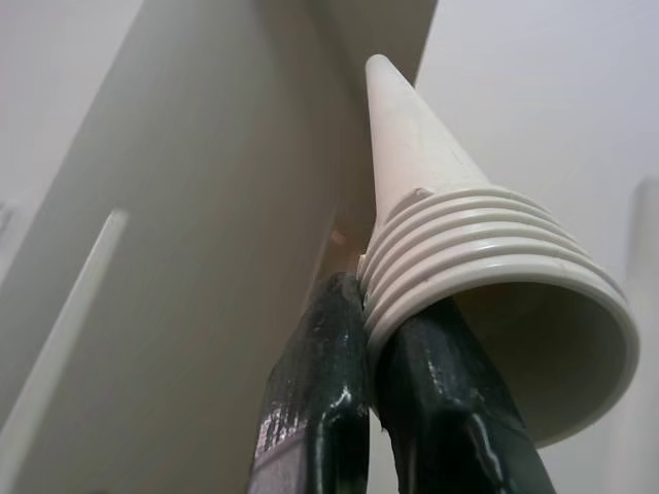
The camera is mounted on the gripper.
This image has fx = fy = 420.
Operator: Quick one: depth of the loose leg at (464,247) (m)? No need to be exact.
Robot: 0.07 meters
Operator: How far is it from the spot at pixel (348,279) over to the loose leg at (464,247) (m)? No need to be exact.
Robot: 0.02 meters
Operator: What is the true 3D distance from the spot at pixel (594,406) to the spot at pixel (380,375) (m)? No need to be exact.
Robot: 0.04 meters
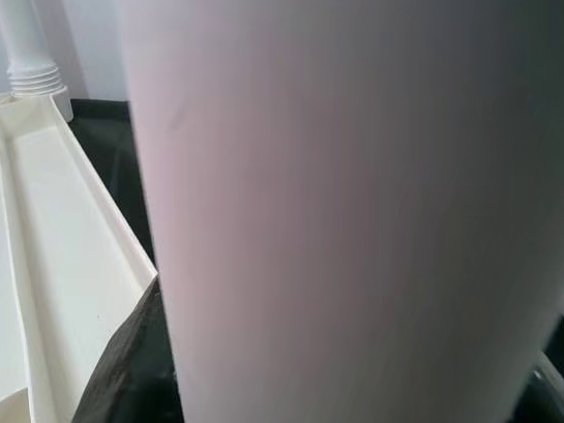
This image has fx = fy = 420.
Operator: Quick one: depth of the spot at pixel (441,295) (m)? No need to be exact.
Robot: 0.05 meters
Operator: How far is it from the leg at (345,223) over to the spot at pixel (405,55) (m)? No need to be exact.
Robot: 0.02 meters
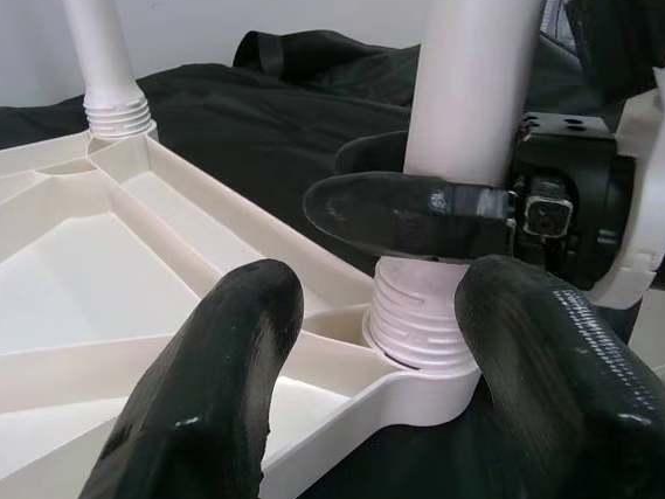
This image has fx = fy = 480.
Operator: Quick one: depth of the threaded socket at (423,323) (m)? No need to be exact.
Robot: 0.20 meters
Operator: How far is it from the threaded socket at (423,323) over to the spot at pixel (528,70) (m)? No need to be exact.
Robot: 0.10 meters
